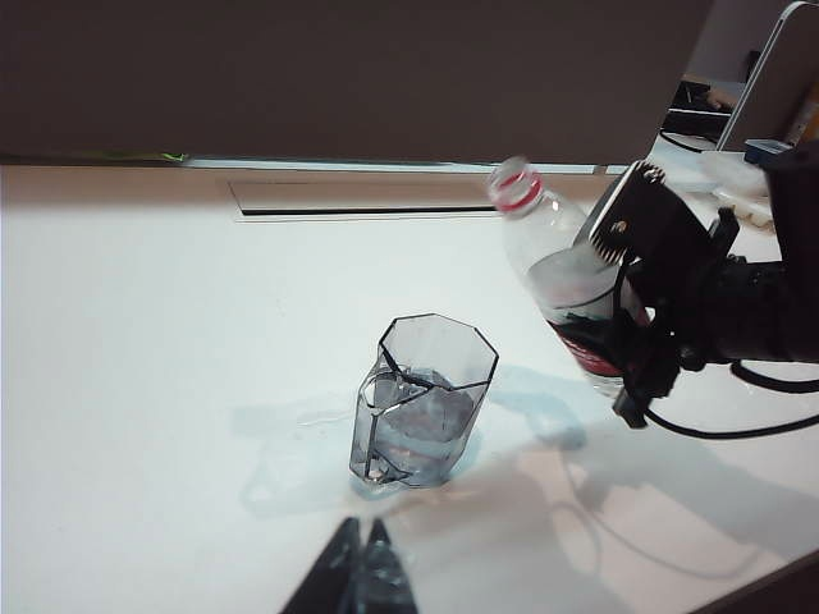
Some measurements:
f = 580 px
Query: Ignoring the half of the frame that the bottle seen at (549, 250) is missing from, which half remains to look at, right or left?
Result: Right.
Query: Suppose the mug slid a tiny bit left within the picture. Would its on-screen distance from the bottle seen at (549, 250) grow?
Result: Yes.
